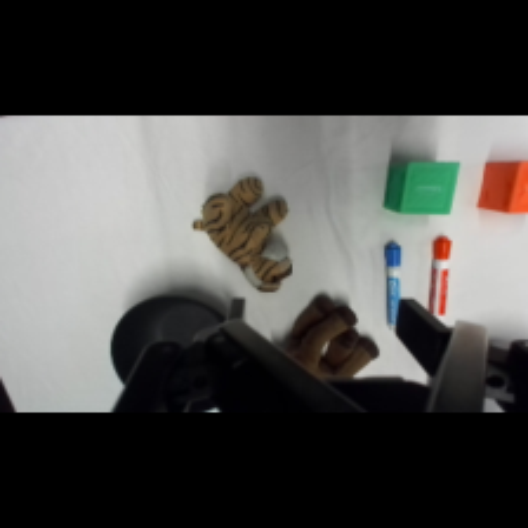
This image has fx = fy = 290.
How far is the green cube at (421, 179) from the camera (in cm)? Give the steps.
Actual size ≈ 5.6 cm
Edges: (419, 212), (423, 160)
Apparent size = sqrt((423 - 419)^2 + (212 - 160)^2) = 52 px
Distance = focal length * actual size / apparent size = 290 * 5.6 / 52 = 31.2 cm
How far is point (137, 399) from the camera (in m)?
0.079
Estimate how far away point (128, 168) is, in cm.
37.1
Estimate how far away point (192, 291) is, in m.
0.417
